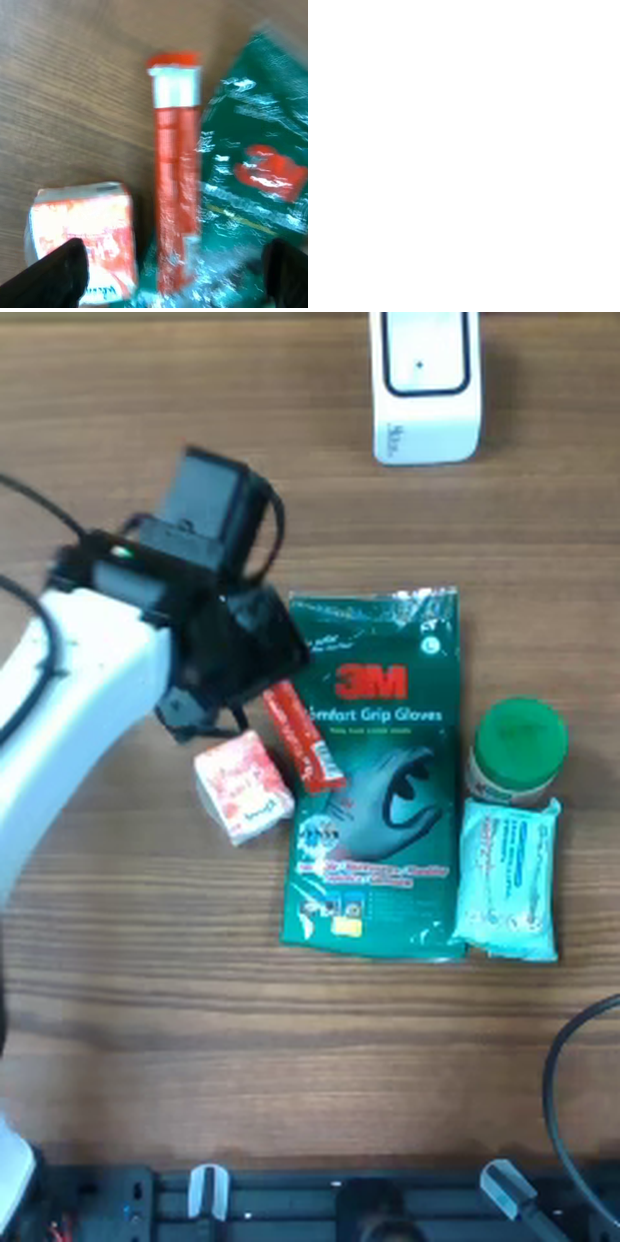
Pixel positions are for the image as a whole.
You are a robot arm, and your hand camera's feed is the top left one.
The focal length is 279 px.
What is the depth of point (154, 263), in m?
0.191
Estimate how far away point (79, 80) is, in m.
0.159
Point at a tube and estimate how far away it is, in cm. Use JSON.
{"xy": [174, 154], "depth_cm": 16.4}
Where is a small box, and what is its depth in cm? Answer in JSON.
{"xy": [80, 226], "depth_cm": 15.6}
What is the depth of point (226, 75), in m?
0.168
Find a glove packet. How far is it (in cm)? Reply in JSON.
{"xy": [290, 162], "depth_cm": 19.5}
